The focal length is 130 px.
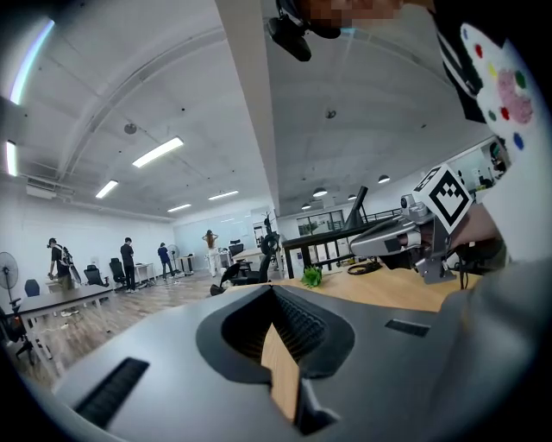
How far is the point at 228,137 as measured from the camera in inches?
118.67

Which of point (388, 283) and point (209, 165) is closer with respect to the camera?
point (388, 283)

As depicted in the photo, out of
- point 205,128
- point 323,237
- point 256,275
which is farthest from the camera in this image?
point 205,128

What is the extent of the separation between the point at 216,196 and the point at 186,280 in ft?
11.02

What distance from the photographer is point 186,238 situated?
5.51 m

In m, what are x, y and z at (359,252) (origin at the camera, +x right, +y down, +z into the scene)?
(0.135, 0.050, 0.185)

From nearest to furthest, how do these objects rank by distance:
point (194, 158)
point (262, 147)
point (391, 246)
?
point (391, 246), point (262, 147), point (194, 158)

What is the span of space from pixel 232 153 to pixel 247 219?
2.91 metres

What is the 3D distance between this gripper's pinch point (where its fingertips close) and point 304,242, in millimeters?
961

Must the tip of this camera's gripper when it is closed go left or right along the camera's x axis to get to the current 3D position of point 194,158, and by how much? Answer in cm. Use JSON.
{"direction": "left", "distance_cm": 246.2}

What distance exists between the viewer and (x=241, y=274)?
1988 mm

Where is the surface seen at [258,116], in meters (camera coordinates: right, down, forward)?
(-0.160, -0.998, 1.045)

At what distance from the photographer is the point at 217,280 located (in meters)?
3.68

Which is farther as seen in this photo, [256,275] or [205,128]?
[205,128]

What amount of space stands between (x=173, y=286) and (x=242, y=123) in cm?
511.6

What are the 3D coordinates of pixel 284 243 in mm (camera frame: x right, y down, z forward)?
(75, 180, 1059)

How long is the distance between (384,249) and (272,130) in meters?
1.56

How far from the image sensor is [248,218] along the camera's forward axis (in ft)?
18.87

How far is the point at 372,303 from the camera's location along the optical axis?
395 mm

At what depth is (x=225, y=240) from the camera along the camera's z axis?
5572mm

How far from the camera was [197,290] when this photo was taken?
2854mm

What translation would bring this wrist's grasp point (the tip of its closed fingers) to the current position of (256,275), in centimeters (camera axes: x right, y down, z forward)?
(-33.1, 90.2, 205.2)

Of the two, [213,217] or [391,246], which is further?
[213,217]

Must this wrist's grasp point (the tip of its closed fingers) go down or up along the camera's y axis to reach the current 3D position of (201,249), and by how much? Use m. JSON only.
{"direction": "down", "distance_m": 1.274}

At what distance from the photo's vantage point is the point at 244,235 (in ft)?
18.53

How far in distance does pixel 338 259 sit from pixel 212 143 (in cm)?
387.8

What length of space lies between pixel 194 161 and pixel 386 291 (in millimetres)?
4854
